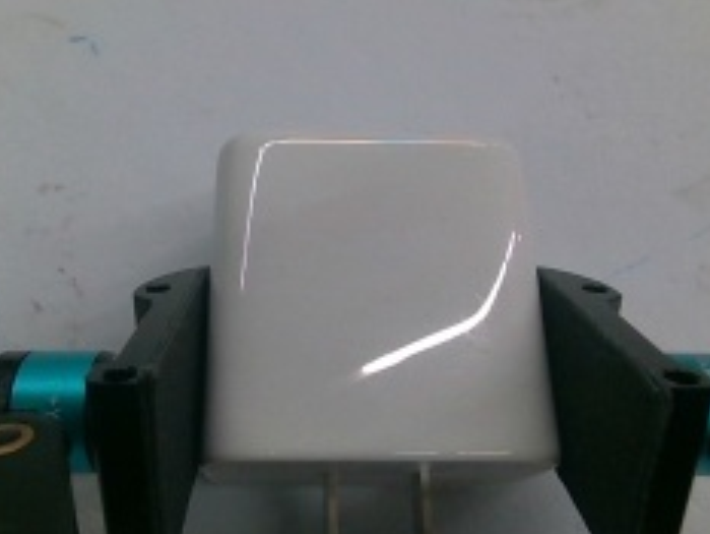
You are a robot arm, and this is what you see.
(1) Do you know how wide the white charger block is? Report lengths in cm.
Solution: The span of the white charger block from edge to edge is 4.2 cm.
